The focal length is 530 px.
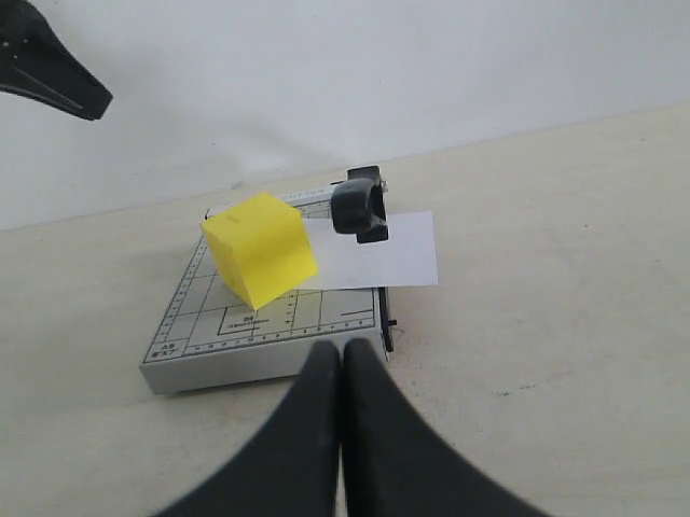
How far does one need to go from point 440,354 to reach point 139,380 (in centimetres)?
24.2

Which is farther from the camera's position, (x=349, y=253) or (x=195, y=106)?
(x=195, y=106)

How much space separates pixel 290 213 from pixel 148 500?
21.1 centimetres

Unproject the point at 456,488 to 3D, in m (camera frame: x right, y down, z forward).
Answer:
(0.014, 0.030, 0.064)

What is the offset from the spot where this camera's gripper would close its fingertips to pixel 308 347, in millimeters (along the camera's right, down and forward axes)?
(-24, 46, 252)

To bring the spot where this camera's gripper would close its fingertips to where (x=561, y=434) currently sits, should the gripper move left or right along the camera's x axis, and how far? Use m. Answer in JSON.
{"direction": "right", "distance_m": 0.126}

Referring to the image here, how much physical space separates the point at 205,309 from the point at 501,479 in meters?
0.25

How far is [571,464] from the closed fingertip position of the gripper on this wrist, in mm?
232

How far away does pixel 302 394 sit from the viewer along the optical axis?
0.09 m

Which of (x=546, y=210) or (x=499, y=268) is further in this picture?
(x=546, y=210)

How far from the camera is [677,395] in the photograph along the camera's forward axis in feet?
1.03

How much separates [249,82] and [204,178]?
0.15 metres

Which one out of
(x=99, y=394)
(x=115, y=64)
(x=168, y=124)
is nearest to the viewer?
(x=99, y=394)

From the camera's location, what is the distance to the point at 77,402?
1.400 ft

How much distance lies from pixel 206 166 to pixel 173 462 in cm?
43.2

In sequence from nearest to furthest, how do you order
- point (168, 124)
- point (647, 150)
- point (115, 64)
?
point (647, 150) → point (115, 64) → point (168, 124)

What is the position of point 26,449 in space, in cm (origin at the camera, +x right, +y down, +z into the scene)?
(-23.4, 15.8, 39.6)

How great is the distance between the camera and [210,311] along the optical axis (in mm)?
422

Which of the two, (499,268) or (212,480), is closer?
(212,480)

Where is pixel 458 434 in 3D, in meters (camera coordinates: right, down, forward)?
(0.070, 0.120, 0.323)

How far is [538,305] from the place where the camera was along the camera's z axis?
40.0 centimetres

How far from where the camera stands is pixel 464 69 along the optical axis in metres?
0.62

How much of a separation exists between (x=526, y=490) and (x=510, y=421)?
0.144ft

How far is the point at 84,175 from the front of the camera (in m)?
0.72

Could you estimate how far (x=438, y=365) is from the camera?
372mm

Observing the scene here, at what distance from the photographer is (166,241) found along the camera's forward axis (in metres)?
0.63

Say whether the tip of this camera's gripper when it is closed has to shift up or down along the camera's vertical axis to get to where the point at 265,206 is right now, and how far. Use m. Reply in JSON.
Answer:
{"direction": "up", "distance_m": 0.055}
